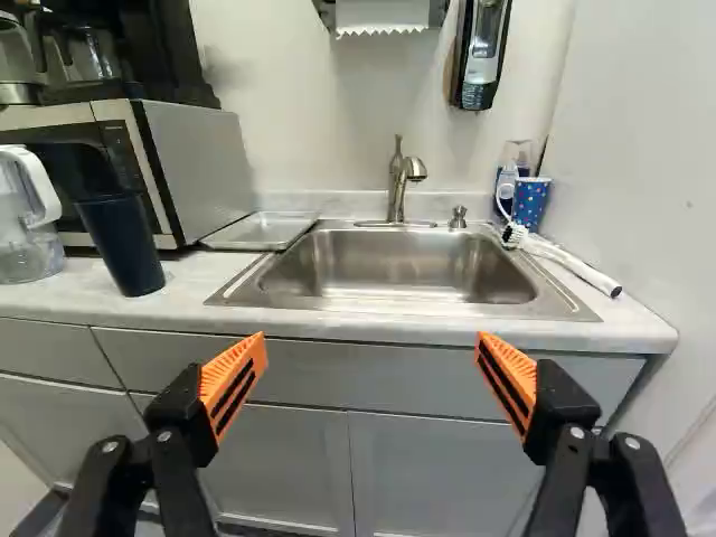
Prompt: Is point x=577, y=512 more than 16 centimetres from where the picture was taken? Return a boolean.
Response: False

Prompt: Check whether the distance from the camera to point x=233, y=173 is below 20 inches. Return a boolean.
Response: False

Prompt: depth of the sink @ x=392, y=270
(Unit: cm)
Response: 84 centimetres.

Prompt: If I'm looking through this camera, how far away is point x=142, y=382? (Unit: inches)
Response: 20 inches.

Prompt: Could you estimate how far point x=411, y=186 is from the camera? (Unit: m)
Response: 0.89 metres.

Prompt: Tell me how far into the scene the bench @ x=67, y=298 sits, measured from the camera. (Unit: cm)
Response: 47 centimetres.

